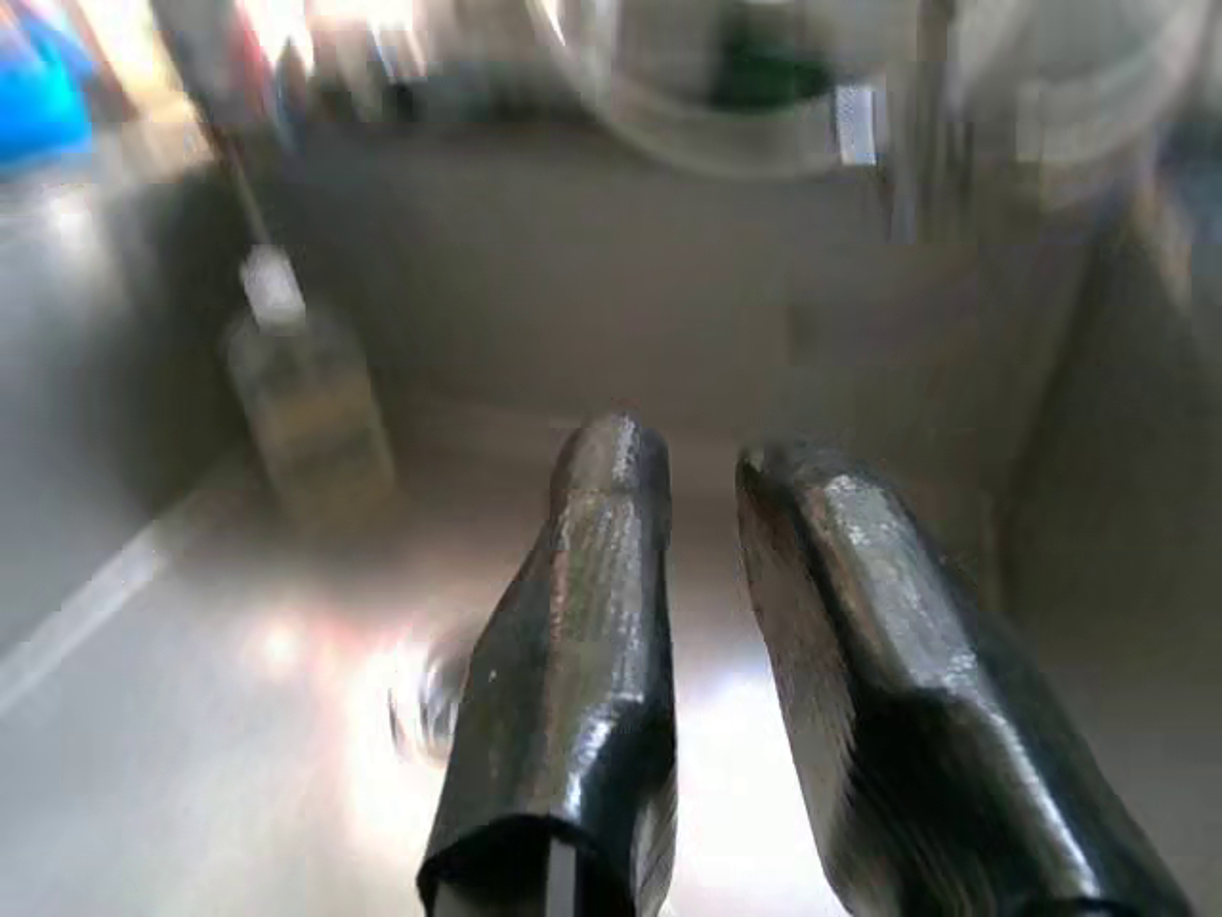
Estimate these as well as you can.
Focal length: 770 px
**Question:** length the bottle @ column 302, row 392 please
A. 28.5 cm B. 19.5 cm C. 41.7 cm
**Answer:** B

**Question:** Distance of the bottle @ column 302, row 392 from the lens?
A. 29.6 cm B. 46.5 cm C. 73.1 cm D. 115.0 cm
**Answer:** B

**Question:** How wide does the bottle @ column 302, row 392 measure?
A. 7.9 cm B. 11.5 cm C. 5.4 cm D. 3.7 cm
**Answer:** A

